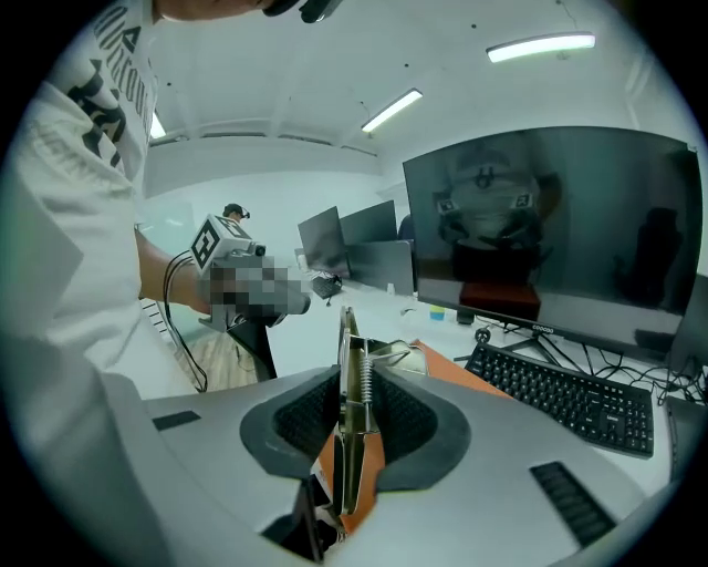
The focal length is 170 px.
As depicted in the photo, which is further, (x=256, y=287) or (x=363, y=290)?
(x=363, y=290)

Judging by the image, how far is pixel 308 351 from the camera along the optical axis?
0.489m

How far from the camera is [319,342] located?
52.9 cm

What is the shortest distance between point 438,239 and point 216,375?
90.05 inches

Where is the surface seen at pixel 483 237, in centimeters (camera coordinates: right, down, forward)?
(25.2, -9.3, 27.9)

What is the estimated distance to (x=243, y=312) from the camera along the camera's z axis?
23.3 cm

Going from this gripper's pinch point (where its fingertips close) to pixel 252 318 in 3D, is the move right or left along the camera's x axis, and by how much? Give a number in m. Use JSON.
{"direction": "left", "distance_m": 0.165}

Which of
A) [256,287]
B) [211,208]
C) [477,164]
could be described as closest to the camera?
[256,287]

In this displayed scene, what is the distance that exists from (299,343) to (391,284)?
0.504 m

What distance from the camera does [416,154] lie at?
3.115 m

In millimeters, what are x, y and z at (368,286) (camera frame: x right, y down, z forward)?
(74, 11, 998)

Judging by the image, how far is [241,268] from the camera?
20.3cm

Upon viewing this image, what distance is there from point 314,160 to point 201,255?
13.299 feet

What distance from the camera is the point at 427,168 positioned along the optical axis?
0.311 meters

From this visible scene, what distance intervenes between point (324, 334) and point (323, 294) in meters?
0.398

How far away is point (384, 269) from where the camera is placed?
2.731 ft

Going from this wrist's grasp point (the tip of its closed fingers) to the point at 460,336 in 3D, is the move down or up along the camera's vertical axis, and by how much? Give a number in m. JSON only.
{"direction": "down", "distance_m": 0.085}

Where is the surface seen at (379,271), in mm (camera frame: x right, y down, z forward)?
(122, -65, 865)

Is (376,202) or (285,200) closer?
(285,200)

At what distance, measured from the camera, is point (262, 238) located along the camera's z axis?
109.87 inches

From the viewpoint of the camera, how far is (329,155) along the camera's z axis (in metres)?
3.281

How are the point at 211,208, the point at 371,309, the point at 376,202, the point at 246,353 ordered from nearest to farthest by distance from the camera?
1. the point at 371,309
2. the point at 246,353
3. the point at 211,208
4. the point at 376,202

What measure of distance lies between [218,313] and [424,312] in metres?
0.565

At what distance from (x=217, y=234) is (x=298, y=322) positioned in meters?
0.558

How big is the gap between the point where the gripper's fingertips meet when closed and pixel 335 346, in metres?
0.425

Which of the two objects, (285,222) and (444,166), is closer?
(444,166)

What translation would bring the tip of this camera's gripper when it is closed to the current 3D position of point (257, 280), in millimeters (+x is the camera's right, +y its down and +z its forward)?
(-121, -58, 90)
